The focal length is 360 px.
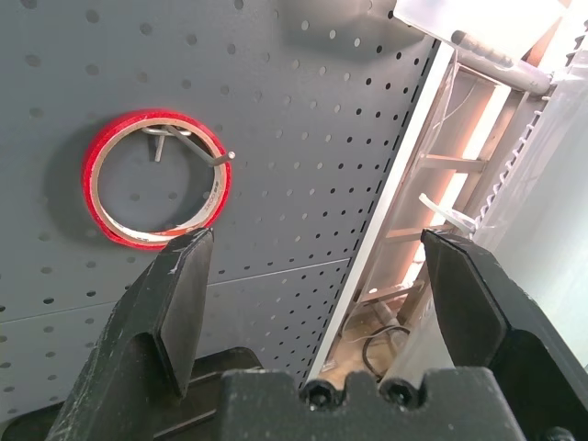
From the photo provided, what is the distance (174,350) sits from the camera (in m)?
0.08

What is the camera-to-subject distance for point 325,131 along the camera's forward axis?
0.30 m

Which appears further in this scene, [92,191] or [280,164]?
[280,164]

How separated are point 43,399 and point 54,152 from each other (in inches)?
7.58

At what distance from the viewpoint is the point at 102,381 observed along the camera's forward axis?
6.3 cm

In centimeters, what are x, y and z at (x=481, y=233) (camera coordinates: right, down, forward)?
(32.8, 2.4, 61.8)

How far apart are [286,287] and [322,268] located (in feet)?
0.15

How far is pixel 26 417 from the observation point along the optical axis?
263 mm

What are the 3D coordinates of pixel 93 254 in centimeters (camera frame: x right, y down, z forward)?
(-12.8, 2.3, 23.6)

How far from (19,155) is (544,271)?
1.963 feet

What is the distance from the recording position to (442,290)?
111 mm

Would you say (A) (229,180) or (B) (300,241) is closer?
(A) (229,180)

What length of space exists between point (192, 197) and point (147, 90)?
79mm

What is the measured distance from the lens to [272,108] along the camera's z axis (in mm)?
260

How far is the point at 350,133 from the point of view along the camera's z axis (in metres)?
0.32

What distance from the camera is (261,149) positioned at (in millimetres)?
272

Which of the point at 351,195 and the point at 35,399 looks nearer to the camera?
the point at 35,399
